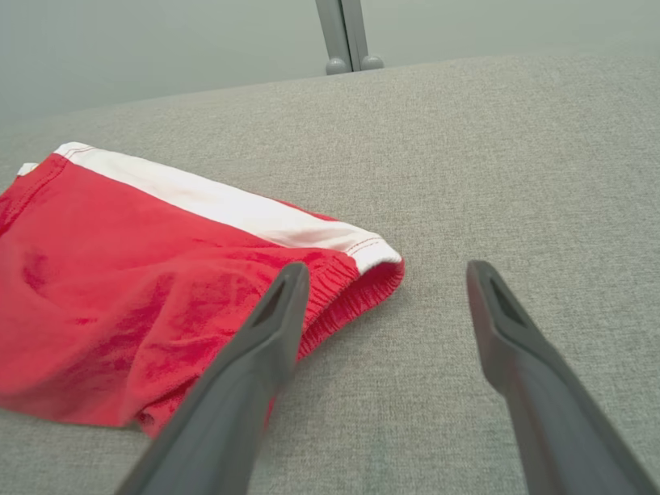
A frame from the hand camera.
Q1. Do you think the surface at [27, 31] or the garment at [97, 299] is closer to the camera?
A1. garment at [97, 299]

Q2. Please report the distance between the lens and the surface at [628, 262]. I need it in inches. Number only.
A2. 7.5

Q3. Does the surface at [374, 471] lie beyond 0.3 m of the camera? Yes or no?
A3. No

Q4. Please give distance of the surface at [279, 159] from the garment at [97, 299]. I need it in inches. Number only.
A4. 6.0

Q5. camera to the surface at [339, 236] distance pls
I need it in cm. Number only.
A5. 20.6

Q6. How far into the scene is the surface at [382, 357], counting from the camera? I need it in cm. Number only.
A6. 18.9

